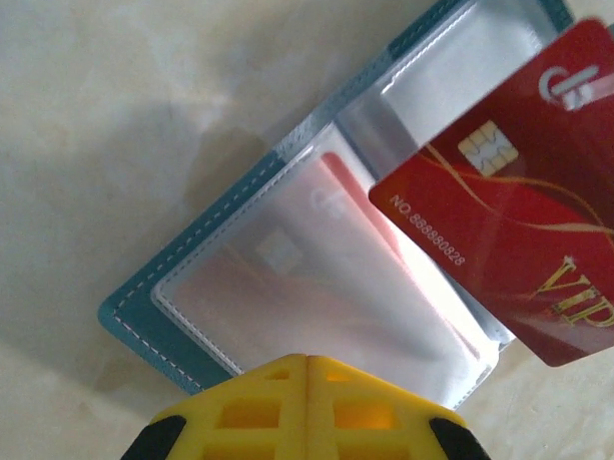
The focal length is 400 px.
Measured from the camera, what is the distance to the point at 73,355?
0.314 feet

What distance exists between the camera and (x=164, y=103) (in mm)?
95

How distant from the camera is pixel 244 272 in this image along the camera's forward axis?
0.11 m

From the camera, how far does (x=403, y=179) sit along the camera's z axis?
95 mm

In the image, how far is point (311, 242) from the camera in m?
0.11

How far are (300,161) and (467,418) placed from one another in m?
0.11

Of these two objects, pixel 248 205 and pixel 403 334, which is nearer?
pixel 248 205

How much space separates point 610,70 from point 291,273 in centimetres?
8.3

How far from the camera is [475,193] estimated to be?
0.09 metres

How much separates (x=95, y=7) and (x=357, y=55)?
0.07 metres

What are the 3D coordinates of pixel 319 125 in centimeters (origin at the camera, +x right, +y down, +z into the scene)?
(0.3, -2.8, 10.8)

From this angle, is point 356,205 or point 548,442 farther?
point 548,442

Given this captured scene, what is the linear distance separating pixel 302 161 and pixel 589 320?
89 millimetres

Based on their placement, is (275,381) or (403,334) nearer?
(275,381)

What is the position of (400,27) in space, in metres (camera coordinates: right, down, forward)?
(0.027, -0.058, 0.112)

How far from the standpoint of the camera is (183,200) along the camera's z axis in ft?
0.33

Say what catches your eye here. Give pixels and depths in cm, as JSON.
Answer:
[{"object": "red VIP card", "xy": [511, 219], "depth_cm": 9.5}]

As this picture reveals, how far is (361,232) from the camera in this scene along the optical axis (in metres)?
0.12
